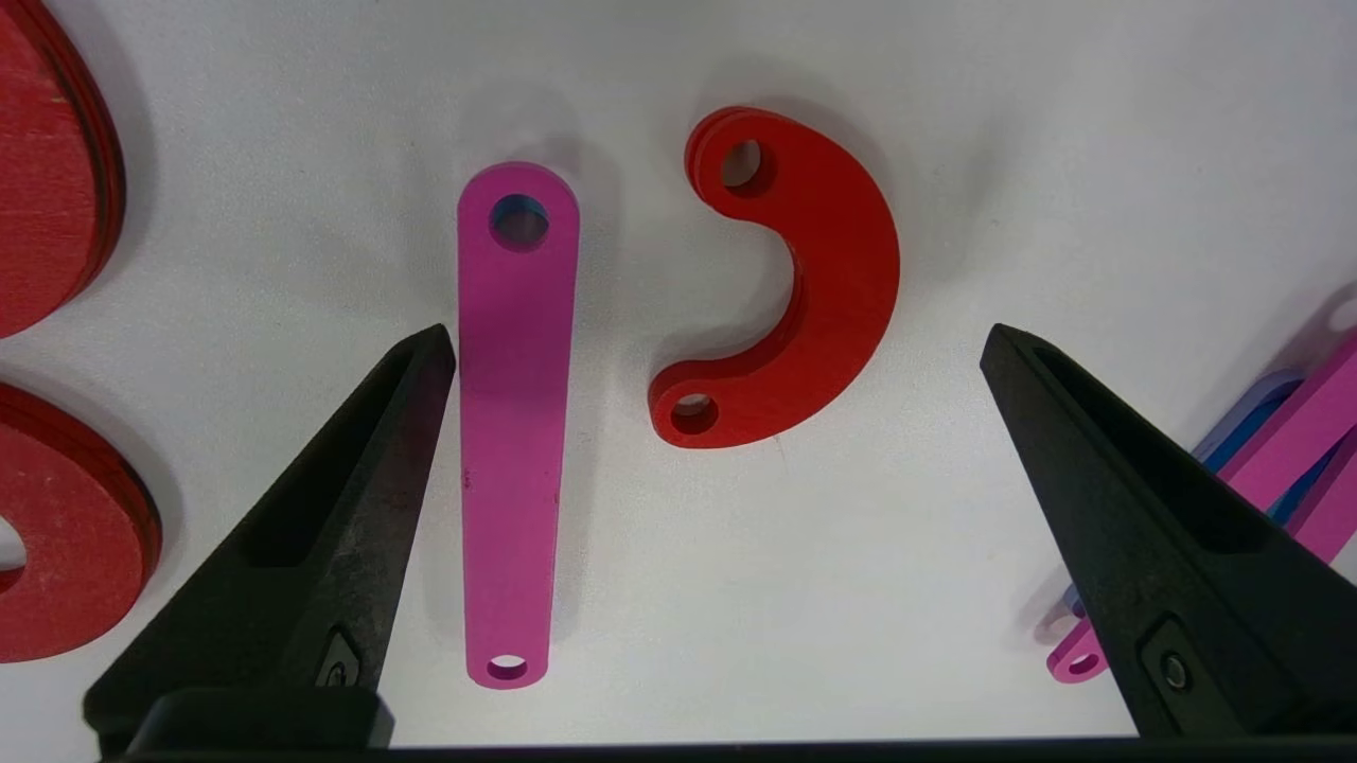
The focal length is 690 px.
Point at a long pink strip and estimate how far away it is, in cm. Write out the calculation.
Pixel: (513, 425)
Opposite edges: (460, 425), (565, 425)
Apparent span = 565 - 460 = 105 px
Actual span: about 2.0 cm
Distance from the camera = focal length * actual span / apparent span = 690 * 2.0 / 105 = 13.1 cm
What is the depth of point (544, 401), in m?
0.13
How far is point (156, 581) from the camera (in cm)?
15.1
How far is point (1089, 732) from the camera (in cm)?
24.8
